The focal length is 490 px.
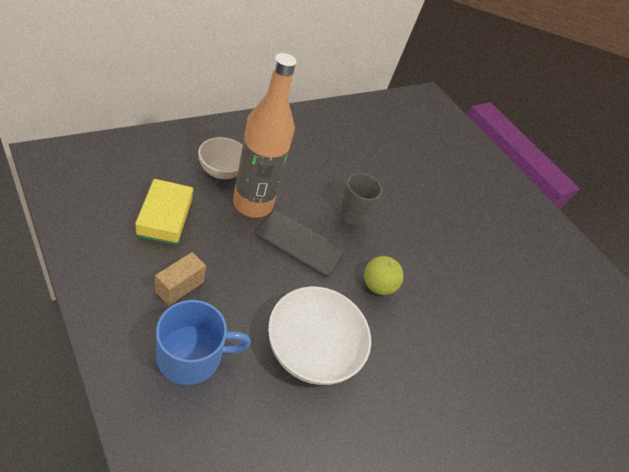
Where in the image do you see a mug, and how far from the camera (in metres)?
(193,341), 0.707 metres

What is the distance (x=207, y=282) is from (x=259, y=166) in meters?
0.20

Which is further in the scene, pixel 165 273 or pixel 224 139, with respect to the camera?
pixel 224 139

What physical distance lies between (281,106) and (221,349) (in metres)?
0.36

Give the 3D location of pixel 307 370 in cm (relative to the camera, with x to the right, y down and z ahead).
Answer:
(-1.0, 20.0, 72.1)

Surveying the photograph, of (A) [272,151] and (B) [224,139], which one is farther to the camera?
(B) [224,139]

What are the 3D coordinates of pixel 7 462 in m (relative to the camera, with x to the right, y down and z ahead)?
(-0.775, 0.570, 1.226)

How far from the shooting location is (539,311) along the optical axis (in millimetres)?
916

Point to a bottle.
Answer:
[266,144]

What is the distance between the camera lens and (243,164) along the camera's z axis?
80.7 cm

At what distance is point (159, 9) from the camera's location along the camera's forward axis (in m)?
0.97

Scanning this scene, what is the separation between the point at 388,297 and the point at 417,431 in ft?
0.74

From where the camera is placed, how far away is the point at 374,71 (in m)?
1.44

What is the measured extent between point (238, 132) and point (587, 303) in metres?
0.78

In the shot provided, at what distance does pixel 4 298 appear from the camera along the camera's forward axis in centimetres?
147.9

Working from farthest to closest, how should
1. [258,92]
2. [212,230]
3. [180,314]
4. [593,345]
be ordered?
[258,92]
[593,345]
[212,230]
[180,314]

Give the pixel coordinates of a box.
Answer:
(179, 278)

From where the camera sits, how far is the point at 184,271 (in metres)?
0.72

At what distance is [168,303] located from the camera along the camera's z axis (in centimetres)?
72.9

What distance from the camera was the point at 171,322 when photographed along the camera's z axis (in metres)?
0.68

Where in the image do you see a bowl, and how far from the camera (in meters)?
(220, 157), 0.949 meters
